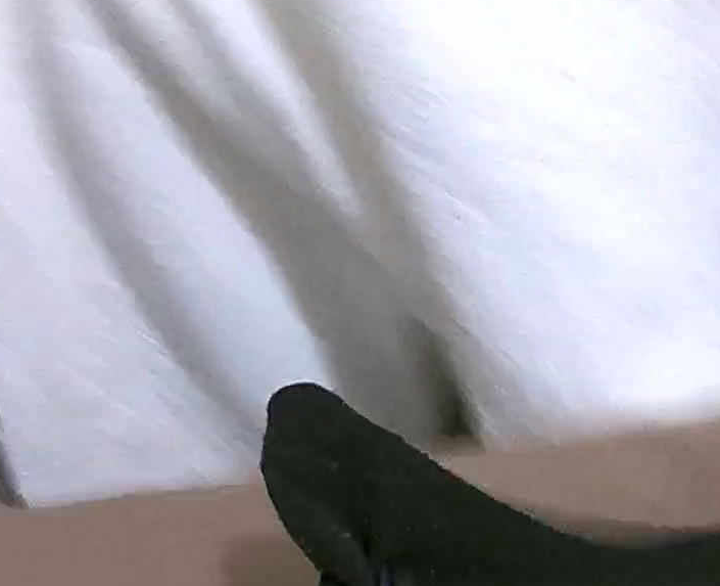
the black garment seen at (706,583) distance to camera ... 161mm
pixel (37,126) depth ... 413mm
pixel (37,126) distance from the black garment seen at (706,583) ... 408mm
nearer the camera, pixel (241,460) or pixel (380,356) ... Pixel (380,356)
